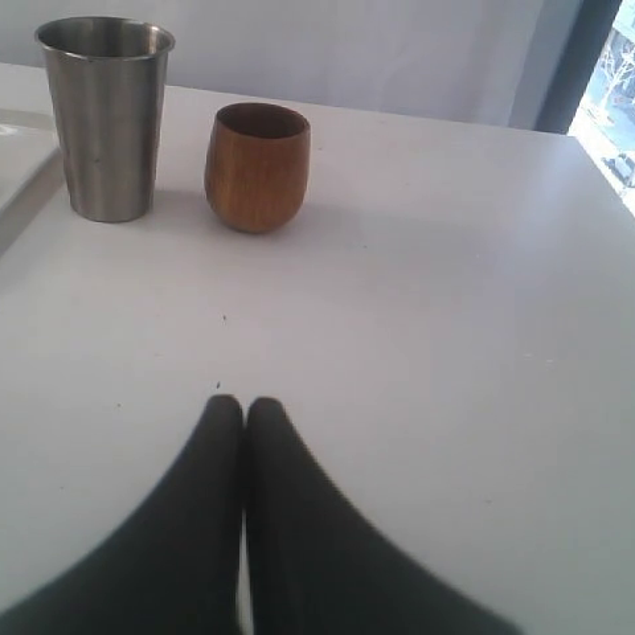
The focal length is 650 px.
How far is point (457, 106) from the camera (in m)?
0.746
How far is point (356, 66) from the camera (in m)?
0.732
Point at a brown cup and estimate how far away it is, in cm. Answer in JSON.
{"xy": [258, 155], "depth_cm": 44.3}
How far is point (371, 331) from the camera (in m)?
0.409
